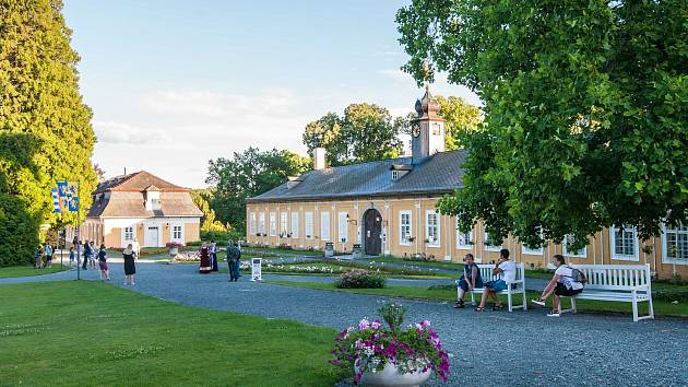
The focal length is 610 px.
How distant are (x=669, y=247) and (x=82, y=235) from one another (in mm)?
55367

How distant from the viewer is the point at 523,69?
13.6m

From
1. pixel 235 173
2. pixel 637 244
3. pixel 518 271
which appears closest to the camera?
pixel 518 271

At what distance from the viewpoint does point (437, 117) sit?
41.6 m

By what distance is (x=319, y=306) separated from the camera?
1461 cm

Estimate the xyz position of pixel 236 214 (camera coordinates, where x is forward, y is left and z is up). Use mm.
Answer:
(67750, 11904, -2357)

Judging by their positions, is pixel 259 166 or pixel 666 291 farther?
pixel 259 166

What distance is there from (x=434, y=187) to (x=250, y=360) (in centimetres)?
2630

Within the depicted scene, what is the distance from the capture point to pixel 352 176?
46.0 metres

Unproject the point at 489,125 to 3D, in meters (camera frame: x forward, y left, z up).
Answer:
(13.08, -3.11, 1.46)

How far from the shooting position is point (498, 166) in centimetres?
1327

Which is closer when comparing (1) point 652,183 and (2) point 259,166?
(1) point 652,183

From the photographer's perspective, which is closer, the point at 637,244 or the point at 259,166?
the point at 637,244

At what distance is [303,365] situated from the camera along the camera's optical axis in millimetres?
8039

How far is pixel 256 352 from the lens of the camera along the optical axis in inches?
351

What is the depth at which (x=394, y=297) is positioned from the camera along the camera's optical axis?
16188 mm

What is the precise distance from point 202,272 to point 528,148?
19.9 meters

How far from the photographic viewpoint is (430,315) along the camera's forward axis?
42.2 ft

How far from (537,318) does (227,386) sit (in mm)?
7334

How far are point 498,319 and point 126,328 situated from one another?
7.26 meters

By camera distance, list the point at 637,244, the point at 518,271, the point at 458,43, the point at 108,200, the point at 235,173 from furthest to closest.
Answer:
the point at 235,173
the point at 108,200
the point at 637,244
the point at 458,43
the point at 518,271

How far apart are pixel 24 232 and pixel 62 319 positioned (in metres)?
26.4

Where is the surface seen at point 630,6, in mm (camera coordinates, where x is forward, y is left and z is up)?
(11984, -5612, 3666)
